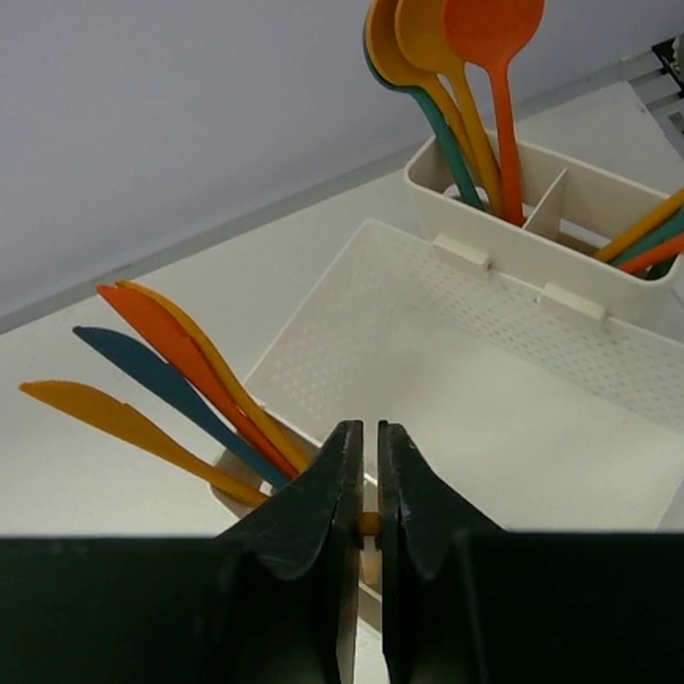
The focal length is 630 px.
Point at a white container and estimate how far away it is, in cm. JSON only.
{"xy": [566, 190], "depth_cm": 28.8}
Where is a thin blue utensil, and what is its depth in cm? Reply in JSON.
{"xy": [130, 356], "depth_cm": 23.2}
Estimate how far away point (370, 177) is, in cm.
51.2
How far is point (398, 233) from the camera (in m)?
0.33
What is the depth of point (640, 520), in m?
0.32
